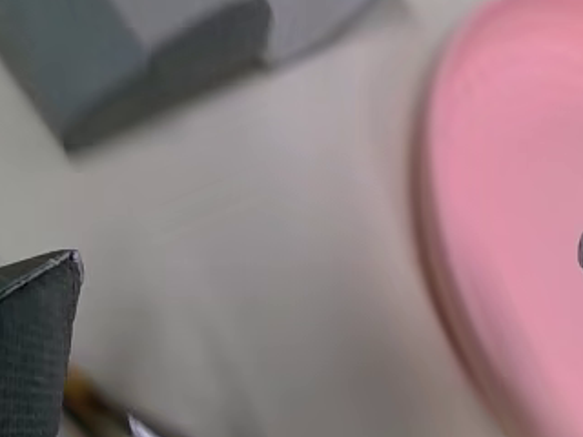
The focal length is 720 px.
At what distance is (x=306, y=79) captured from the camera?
205 millimetres

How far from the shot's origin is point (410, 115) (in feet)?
0.71

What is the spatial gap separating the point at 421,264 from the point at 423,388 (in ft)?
0.11

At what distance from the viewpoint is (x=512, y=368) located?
19.1 centimetres

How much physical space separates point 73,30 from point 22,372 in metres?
0.09

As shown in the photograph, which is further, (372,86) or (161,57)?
(372,86)

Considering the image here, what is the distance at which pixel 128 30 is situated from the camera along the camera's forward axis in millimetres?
145

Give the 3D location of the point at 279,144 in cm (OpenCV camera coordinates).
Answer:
(-0.3, -1.9, 19.0)

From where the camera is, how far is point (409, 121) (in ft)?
0.71

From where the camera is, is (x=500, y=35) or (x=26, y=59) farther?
(x=500, y=35)

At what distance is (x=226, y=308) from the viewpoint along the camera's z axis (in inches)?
6.35

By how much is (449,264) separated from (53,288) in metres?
0.12

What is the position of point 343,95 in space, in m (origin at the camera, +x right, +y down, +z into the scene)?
(0.015, -0.035, 0.208)

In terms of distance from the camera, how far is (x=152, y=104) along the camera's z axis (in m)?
0.17

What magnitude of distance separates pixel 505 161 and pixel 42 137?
13.9 centimetres

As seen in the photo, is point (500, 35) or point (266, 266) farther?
point (500, 35)

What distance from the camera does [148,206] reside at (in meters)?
0.16

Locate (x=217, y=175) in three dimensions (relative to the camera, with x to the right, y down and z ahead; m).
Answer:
(-0.018, -0.010, 0.177)

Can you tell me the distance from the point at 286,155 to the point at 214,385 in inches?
2.61

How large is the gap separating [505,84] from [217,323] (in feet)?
0.45

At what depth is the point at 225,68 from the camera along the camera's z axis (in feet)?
0.61
